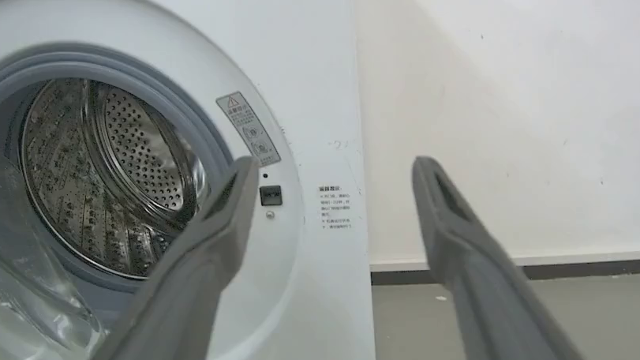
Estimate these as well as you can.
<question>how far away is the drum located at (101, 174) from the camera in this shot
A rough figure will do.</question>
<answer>75 centimetres</answer>
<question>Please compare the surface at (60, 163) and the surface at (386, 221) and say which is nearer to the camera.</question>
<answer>the surface at (60, 163)</answer>
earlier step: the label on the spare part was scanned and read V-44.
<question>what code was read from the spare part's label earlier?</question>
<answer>V-44</answer>
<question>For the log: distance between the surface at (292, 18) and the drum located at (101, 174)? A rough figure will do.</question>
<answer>59 centimetres</answer>
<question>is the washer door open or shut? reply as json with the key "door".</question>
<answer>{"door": "open"}</answer>
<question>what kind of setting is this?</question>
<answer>it's indoors, with a plain pale wall and a grey floor.</answer>
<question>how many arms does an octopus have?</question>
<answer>an octopus has eight arms.</answer>
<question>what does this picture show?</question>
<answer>a robot gripper's two grey fingers are in front of a white front-loading washing machine with its door open, next to a pale wall.</answer>
